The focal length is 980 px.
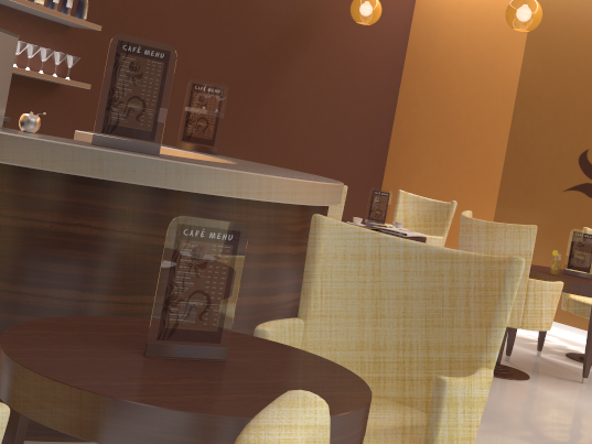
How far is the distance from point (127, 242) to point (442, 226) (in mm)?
5928

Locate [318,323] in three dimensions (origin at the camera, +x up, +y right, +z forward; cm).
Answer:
(-33, 7, 323)

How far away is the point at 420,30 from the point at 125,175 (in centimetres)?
743

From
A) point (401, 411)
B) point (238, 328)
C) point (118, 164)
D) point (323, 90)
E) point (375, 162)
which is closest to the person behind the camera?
point (401, 411)

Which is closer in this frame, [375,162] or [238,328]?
[238,328]

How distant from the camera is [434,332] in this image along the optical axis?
10.4 ft

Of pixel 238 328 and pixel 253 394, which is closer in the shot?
pixel 253 394

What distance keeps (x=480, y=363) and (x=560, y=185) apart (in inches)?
248

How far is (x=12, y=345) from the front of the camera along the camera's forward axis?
7.25ft

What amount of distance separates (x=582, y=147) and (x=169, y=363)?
715cm

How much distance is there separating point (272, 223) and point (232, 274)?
1497mm

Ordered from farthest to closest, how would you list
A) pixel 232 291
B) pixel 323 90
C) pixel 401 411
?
pixel 323 90, pixel 401 411, pixel 232 291

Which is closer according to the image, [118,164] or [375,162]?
[118,164]

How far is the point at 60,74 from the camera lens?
277 inches

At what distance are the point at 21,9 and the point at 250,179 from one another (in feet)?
11.2

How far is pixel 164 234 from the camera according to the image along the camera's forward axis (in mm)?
3516

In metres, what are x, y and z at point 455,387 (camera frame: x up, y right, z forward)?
(-0.45, 0.43, 2.67)

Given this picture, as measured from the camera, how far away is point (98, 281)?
3.42m

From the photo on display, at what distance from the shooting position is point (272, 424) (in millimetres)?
751

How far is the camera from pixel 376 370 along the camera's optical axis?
128 inches

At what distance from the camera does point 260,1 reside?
8.83 meters

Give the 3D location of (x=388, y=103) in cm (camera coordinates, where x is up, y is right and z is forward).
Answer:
(127, 99, 1035)

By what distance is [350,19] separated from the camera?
384 inches
